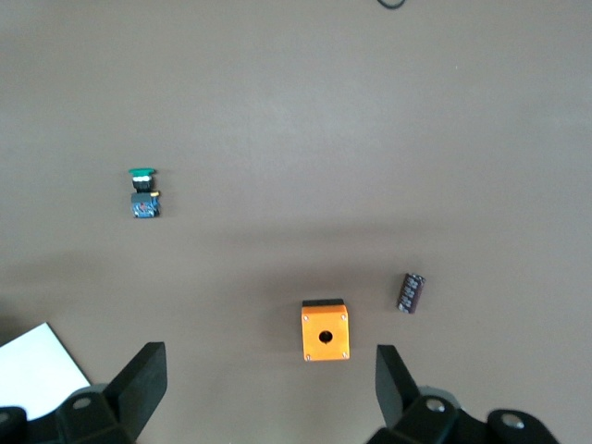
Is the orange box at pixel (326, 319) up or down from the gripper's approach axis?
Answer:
down
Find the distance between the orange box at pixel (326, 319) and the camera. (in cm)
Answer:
56.2 cm
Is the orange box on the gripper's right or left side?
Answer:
right
